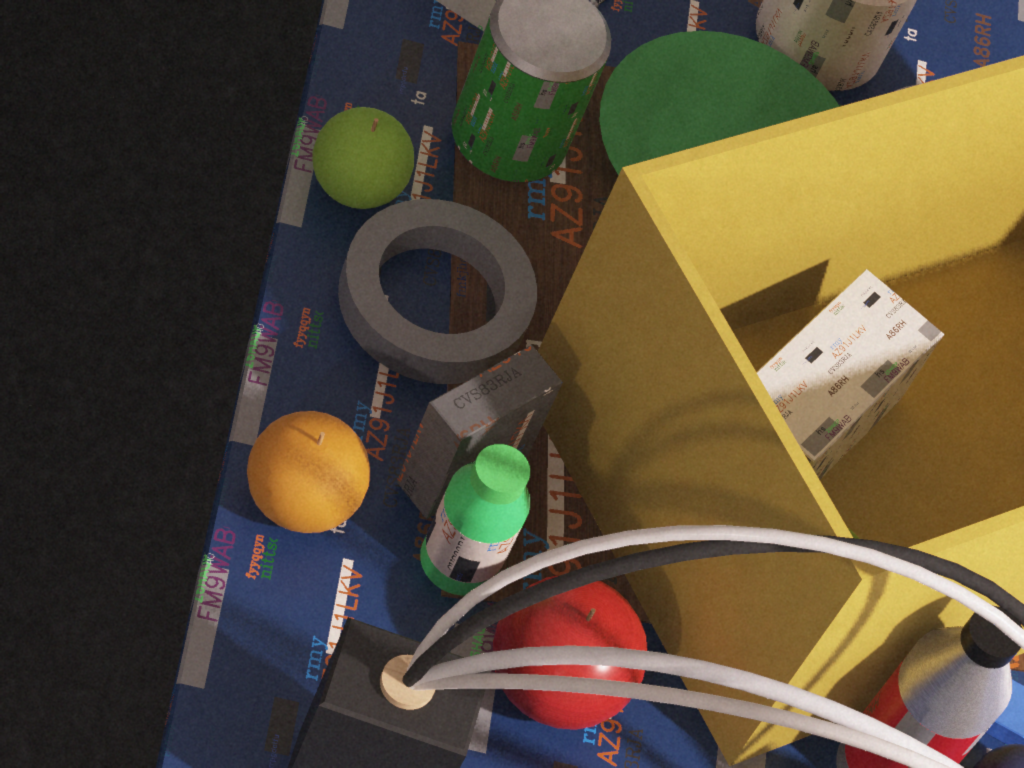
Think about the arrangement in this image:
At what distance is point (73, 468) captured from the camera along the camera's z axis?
2656 millimetres

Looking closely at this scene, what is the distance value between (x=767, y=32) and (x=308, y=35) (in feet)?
3.68

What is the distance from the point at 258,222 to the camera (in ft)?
9.33

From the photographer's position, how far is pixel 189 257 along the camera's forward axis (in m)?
2.81

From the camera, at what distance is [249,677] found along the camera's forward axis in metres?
1.62

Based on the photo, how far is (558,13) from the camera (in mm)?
1769

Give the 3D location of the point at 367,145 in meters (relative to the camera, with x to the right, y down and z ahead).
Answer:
(-0.085, -0.140, 1.756)

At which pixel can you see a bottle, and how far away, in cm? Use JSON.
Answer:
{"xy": [477, 520], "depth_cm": 161.0}

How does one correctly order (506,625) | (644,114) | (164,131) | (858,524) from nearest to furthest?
(506,625) → (858,524) → (644,114) → (164,131)

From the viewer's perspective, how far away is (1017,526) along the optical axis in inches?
59.88

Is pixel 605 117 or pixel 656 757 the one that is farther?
pixel 605 117

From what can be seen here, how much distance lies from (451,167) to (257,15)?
1.19 metres

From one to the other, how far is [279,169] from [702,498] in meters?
1.35

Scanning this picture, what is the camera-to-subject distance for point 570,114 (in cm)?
178.3

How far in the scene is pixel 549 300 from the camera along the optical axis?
1794mm

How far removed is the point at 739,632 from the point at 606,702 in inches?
3.17

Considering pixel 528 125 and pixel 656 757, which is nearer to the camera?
pixel 656 757

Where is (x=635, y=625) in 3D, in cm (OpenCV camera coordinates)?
(6.6, 13.0, 161.2)
